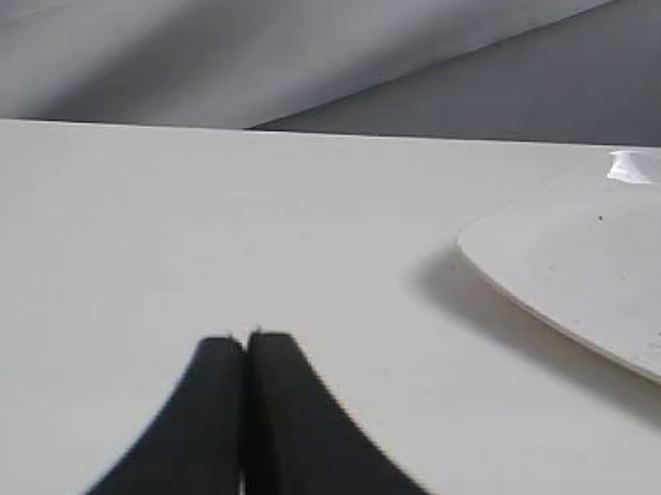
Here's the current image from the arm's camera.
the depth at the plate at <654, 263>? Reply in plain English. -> 48.9 centimetres, roughly.
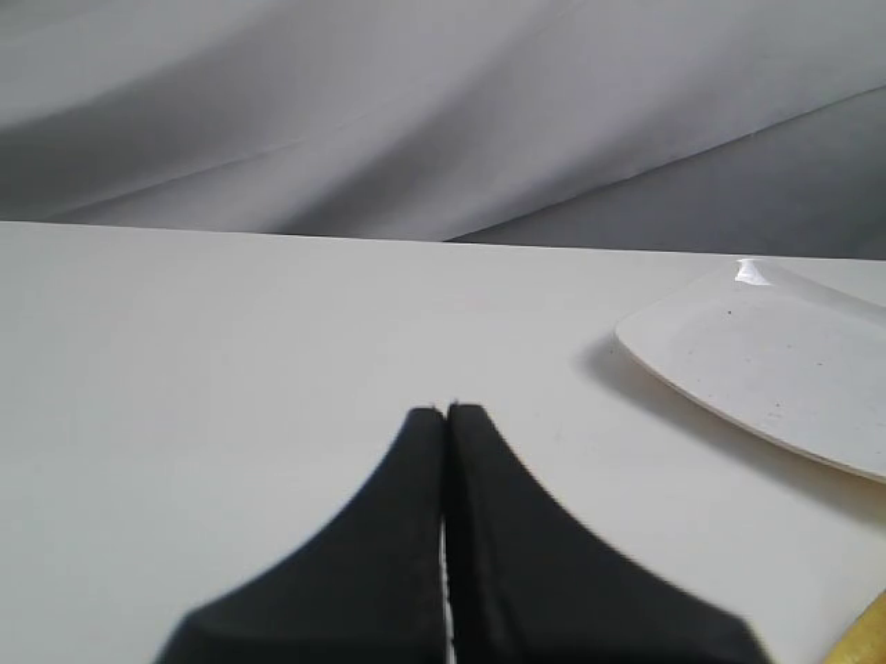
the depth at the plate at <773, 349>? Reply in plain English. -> 48.9 centimetres, roughly.
